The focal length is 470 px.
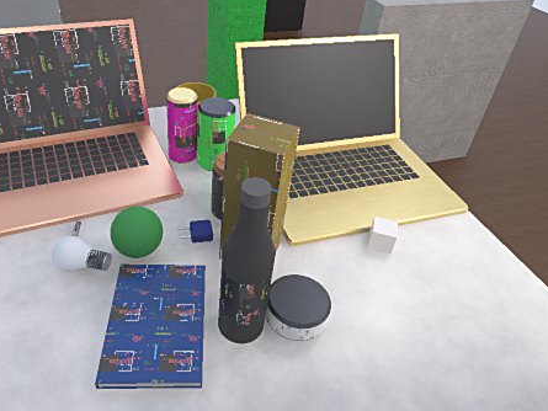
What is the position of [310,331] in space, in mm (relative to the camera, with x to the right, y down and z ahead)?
(46, 156, 602)

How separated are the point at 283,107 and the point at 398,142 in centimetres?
26.2

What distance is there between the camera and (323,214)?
785 mm

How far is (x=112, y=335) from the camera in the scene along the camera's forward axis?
22.61 inches

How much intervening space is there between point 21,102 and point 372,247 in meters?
0.663

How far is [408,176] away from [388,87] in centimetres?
19.8

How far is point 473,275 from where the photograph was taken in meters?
0.739

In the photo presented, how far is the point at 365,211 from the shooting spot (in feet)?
2.637

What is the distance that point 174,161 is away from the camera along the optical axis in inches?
33.83

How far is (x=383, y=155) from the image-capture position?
0.935 meters

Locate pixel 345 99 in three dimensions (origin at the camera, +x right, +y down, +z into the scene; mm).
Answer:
(141, -211, 929)

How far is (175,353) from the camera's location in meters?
0.567

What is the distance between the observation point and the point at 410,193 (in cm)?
85.4

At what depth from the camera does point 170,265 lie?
666 mm

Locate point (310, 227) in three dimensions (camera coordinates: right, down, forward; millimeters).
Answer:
(59, 34, 759)

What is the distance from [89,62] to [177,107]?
0.735 ft

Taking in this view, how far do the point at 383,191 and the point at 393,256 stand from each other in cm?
14.6

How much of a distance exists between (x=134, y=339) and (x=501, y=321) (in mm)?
493
